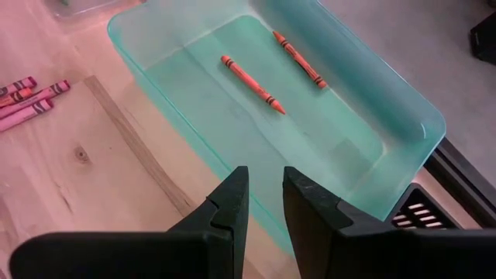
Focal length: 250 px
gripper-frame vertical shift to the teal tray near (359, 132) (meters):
down: 0.038
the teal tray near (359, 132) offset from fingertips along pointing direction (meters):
0.170
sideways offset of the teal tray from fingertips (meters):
right: 0.116
